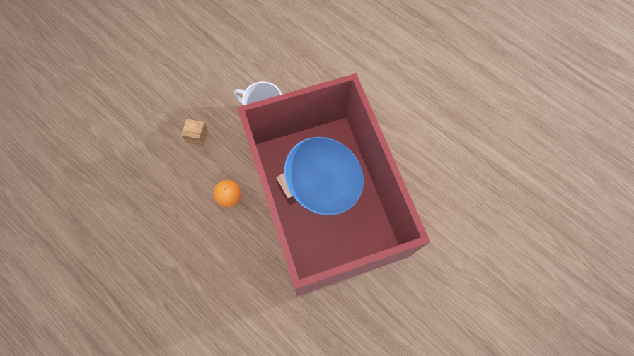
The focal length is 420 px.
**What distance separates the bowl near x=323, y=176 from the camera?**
The camera is separated from the bowl near x=323, y=176 by 36.4 inches.

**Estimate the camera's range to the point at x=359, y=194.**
Seen from the camera, the point at x=359, y=194 lies at a depth of 34.9 inches.

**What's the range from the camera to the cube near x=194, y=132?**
Measured from the camera, the cube near x=194, y=132 is 38.1 inches away.

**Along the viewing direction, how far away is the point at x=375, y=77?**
In camera coordinates, the point at x=375, y=77 has a depth of 42.4 inches.

